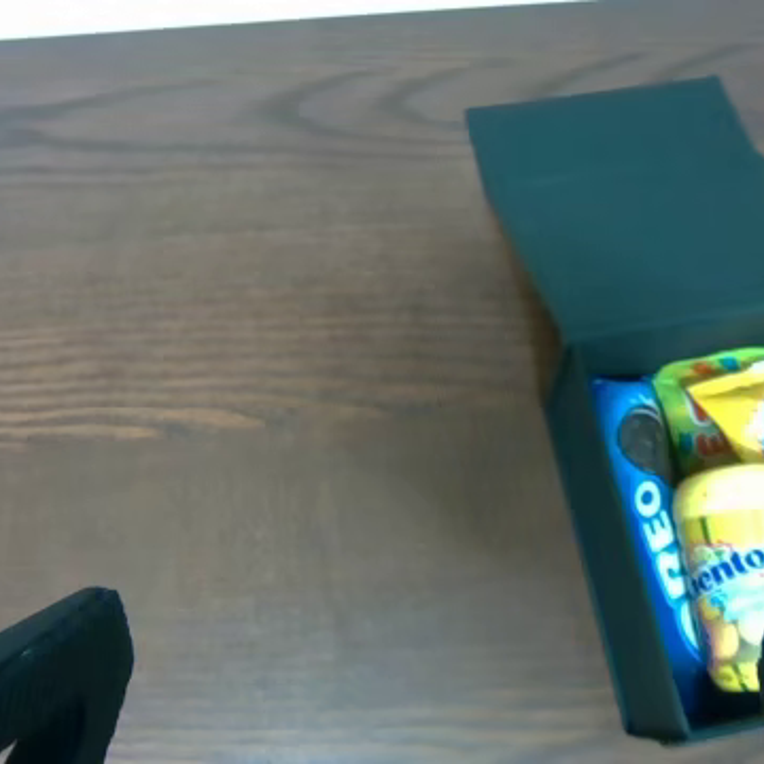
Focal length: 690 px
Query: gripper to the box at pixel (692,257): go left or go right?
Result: Hmm, right.
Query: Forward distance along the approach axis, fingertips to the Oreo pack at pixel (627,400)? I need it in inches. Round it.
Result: Roughly 10 inches ahead of the tips.
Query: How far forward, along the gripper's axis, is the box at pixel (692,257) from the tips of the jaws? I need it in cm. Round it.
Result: About 31 centimeters along the axis.
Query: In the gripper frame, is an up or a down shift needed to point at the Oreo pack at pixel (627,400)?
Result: It's down in the gripper's frame.
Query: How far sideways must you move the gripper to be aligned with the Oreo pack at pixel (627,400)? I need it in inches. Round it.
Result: Probably 4 inches right.
